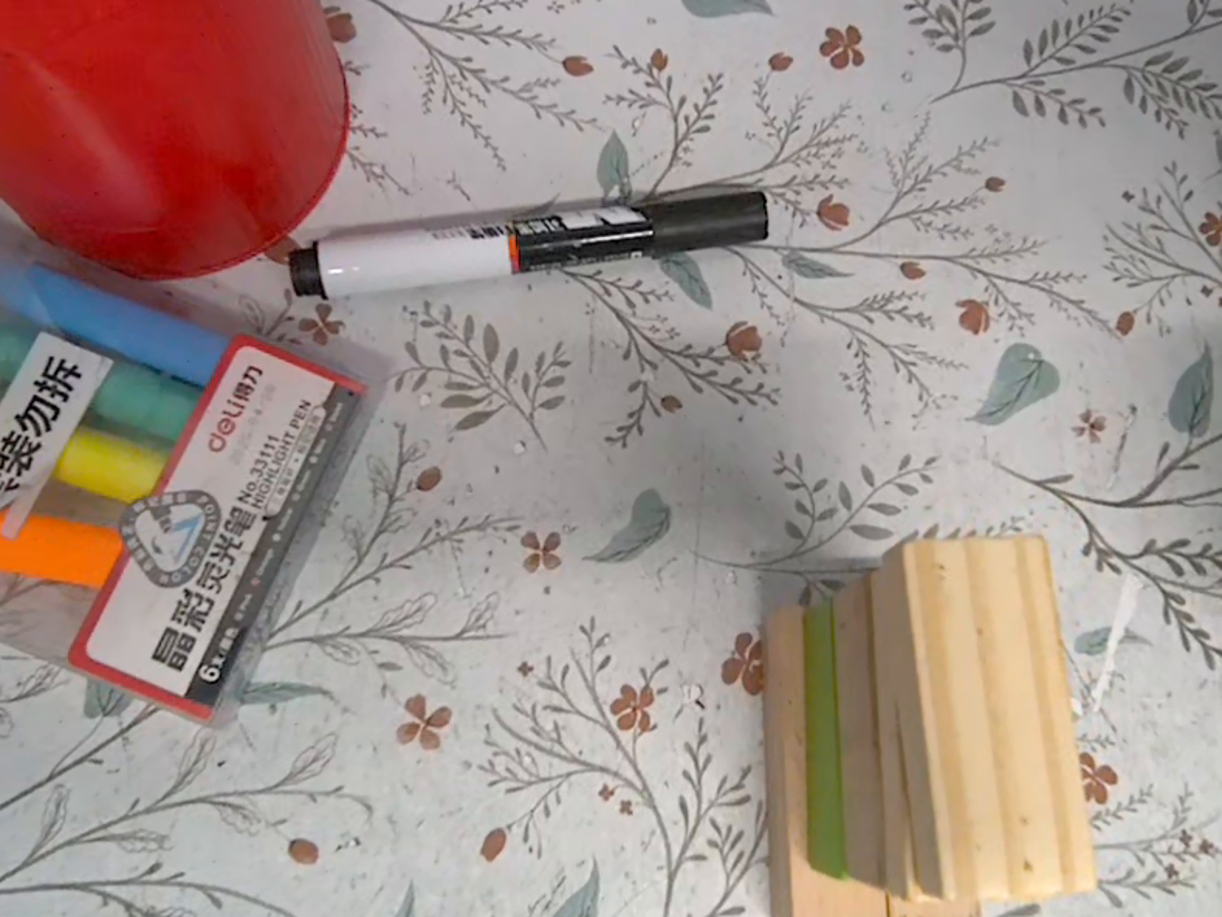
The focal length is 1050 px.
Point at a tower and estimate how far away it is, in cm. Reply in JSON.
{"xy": [933, 724], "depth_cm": 19.0}
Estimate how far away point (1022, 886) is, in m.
0.184
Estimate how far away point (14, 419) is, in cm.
28.0
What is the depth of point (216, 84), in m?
0.255
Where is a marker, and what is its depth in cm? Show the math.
Position in the image: (521, 242)
Opposite edges: (290, 273), (768, 209)
Apparent span = sqrt((768 - 290)**2 + (273 - 209)**2) = 482 px
True span ~ 14.5 cm
Depth = focal length * true span / apparent span = 1050 * 14.5 / 482 = 31.6 cm
